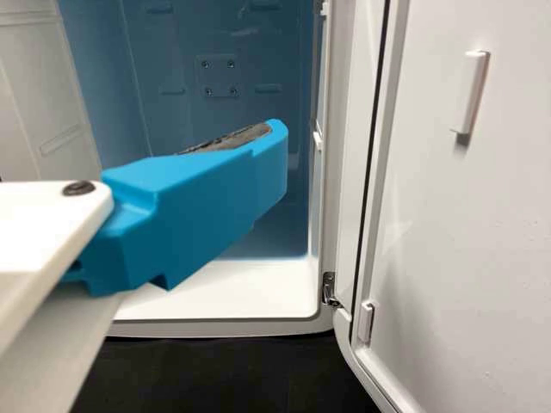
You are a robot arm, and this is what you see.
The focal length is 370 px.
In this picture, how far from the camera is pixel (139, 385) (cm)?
The distance from the camera to pixel (139, 385) is 32.4 centimeters.
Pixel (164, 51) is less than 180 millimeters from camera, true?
No.
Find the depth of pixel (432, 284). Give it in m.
Pixel (432, 284) has a depth from the camera of 0.213 meters.
